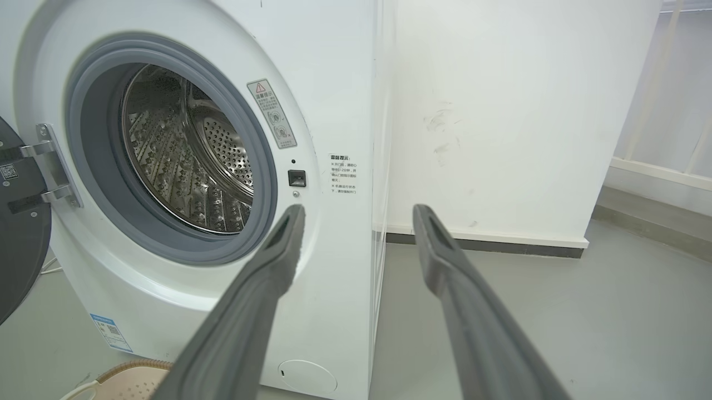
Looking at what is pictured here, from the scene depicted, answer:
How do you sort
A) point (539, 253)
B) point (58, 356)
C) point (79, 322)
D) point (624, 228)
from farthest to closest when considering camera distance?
point (624, 228) > point (539, 253) > point (79, 322) > point (58, 356)

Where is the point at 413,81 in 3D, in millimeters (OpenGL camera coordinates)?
(176, 348, -814)

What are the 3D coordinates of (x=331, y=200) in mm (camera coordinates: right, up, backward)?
(-28, -4, -335)

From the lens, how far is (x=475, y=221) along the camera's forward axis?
949mm

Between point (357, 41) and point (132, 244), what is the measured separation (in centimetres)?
50.1

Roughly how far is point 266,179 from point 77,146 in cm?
31.4

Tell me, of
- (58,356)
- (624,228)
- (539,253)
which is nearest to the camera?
(58,356)

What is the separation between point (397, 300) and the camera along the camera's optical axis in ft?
2.611

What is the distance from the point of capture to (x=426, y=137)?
34.41 inches

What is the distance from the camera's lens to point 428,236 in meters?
0.093

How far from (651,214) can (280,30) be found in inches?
61.49

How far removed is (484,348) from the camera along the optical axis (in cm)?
6.1

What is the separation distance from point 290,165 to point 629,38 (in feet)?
3.059

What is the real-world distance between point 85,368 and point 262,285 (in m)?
0.877

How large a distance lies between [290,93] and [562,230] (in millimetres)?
998

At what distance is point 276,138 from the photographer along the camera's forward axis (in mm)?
336

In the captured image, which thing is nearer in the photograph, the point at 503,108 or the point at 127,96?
the point at 127,96

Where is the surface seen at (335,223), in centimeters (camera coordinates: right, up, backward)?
(-2.4, -3.3, -34.9)

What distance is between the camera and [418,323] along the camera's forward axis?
0.722 metres

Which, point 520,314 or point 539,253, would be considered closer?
point 520,314

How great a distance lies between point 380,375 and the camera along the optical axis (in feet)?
1.950

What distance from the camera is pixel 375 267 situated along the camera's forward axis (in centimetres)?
41.8

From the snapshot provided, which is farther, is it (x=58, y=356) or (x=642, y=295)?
(x=642, y=295)
